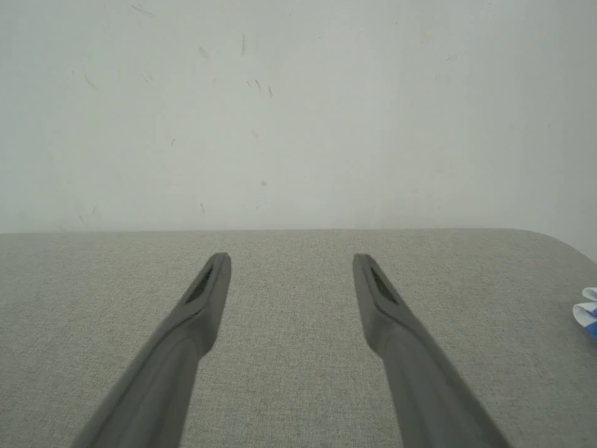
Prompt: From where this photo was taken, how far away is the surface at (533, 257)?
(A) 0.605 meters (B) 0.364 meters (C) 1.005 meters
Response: B

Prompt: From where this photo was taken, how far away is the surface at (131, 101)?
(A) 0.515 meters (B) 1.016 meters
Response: A

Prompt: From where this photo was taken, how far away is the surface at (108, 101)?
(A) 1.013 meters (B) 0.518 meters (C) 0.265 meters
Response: B

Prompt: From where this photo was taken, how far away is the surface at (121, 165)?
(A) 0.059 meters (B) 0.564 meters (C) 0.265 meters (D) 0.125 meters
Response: B

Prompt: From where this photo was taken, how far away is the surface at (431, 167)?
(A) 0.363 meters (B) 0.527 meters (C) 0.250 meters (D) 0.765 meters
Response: B

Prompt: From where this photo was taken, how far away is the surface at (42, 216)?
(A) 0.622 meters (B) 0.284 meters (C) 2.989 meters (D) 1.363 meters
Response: A

